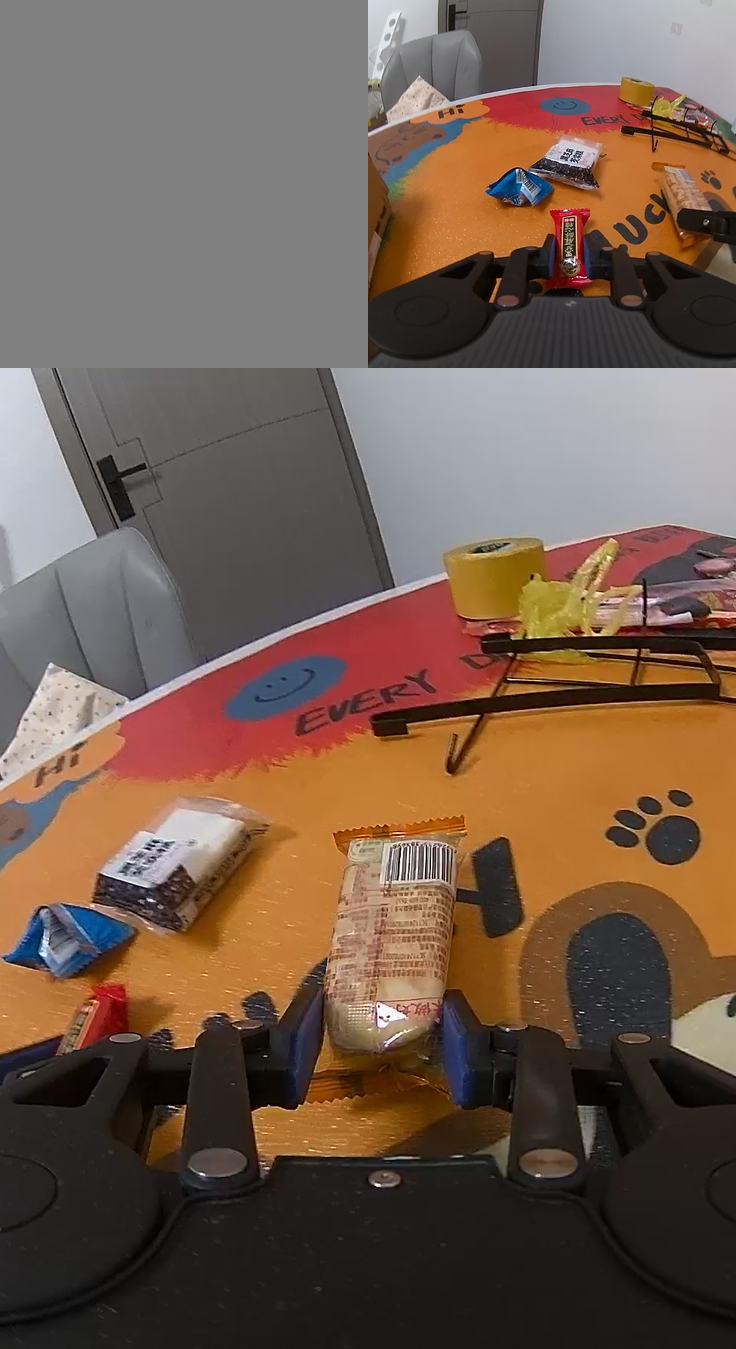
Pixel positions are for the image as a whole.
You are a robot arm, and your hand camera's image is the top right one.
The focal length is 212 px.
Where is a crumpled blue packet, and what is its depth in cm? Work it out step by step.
Location: (520, 191)
Edge pixels: (499, 178), (542, 200)
Apparent size = sqrt((542 - 499)**2 + (200 - 178)**2) = 48 px
True size ~ 4.4 cm
Depth = focal length * true size / apparent size = 212 * 4.4 / 48 = 19.4 cm
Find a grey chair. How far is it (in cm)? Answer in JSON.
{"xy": [433, 65], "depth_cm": 66.2}
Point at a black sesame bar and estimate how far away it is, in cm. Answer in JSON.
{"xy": [569, 164], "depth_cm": 20.6}
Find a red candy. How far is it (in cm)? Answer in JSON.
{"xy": [570, 244], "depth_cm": 13.9}
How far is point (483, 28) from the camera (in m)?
1.236
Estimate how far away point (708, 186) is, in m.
0.260
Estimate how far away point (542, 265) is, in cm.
9.7
